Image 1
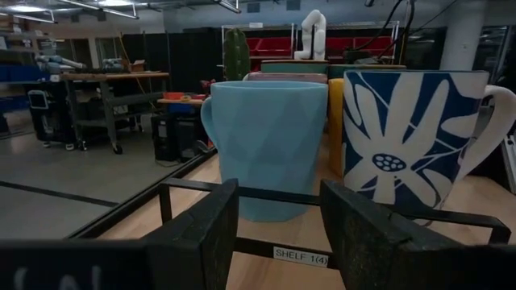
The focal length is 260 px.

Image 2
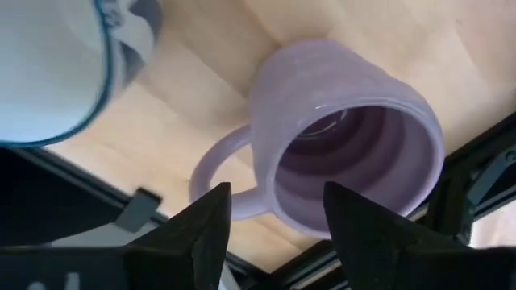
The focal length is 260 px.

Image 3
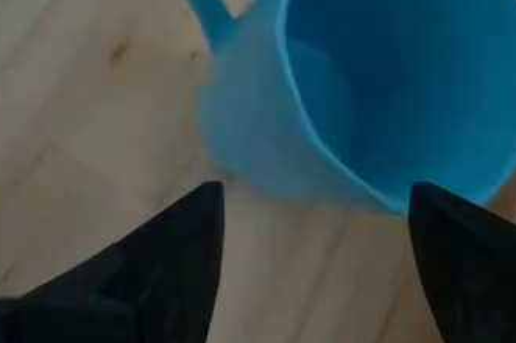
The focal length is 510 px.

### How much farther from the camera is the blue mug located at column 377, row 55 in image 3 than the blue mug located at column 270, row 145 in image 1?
2.9 centimetres

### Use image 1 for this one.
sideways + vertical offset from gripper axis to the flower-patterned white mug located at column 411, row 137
7.4 centimetres right and 1.1 centimetres up

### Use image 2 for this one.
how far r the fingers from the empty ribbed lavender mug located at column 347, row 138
9.0 centimetres

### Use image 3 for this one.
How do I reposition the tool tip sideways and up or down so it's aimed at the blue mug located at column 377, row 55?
2.7 centimetres right and 1.3 centimetres up

